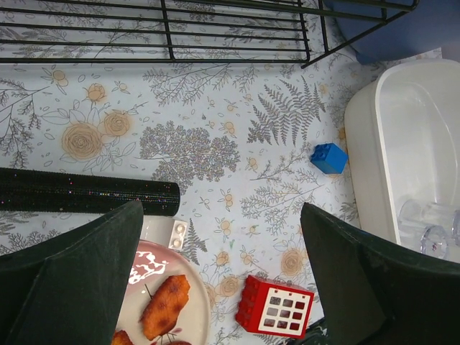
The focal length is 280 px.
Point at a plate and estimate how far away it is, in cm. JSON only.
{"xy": [155, 262], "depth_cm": 32.4}
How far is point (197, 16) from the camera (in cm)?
35.6
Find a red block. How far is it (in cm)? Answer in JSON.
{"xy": [274, 308], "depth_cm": 36.5}
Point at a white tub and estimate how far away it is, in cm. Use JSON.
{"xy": [403, 118], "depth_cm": 53.5}
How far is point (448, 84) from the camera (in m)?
0.507
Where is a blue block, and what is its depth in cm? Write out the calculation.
Position in the image: (328, 157)
Endpoints: (315, 146), (343, 170)
Apparent size = sqrt((343 - 315)**2 + (170 - 146)**2) = 37 px
Physical size ~ 5.3 cm
Distance = focal length * physical size / apparent size = 280 * 5.3 / 37 = 40.1 cm
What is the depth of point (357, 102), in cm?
43.0
